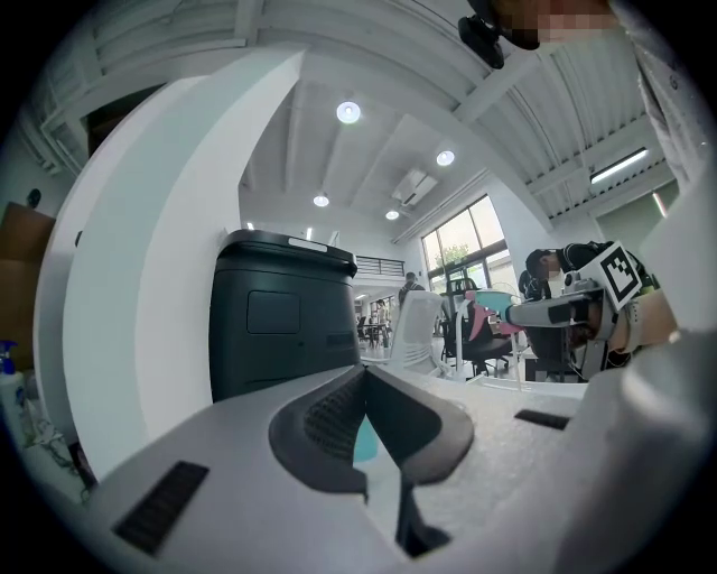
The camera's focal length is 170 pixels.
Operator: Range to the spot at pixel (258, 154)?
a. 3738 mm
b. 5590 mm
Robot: a
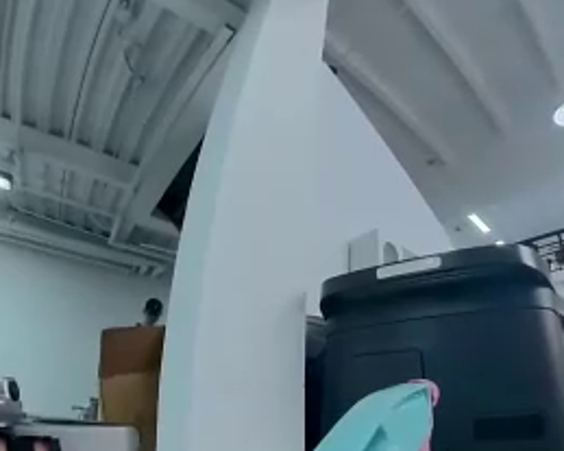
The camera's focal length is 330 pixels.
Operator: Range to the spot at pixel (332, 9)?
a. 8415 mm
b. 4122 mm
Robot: b
